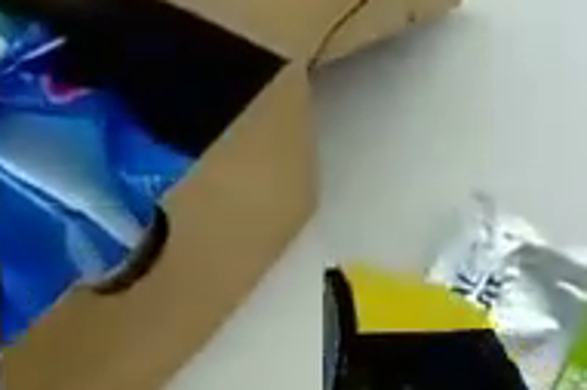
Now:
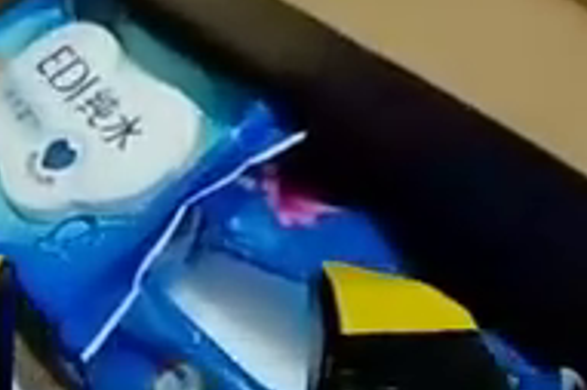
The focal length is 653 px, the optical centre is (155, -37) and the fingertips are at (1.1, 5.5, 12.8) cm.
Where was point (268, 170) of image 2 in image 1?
[41, 67]
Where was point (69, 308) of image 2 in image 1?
out of view
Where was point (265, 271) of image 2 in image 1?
[33, 122]
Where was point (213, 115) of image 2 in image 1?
[9, 39]
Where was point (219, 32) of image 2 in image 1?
out of view
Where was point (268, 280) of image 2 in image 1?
[34, 127]
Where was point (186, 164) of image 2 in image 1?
out of view
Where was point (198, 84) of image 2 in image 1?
[2, 22]
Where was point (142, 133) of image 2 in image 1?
out of view
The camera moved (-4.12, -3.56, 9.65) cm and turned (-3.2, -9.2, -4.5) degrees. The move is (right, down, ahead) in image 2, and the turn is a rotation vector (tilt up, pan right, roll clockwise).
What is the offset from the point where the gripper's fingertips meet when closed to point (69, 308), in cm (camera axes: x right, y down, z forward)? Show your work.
Same point in image 1: out of view, so can't triangulate
Depth ≈ 16.6 cm
Right of the camera ≈ -2.5 cm
Down from the camera ≈ 9.8 cm
Offset = (right, down, depth) - fingertips = (-2.5, 9.8, 16.6) - (1.1, 5.5, 12.8) = (-3.6, 4.3, 3.8) cm
Between the fingers? no
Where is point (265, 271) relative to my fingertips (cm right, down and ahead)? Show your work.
Same point in image 1: (33, 122)
Lens distortion: too large to triangulate
Depth ≈ 15.6 cm
Right of the camera ≈ 2.9 cm
Down from the camera ≈ 8.1 cm
Offset = (right, down, depth) - fingertips = (2.9, 8.1, 15.6) - (1.1, 5.5, 12.8) = (1.8, 2.6, 2.8) cm
Between the fingers? no
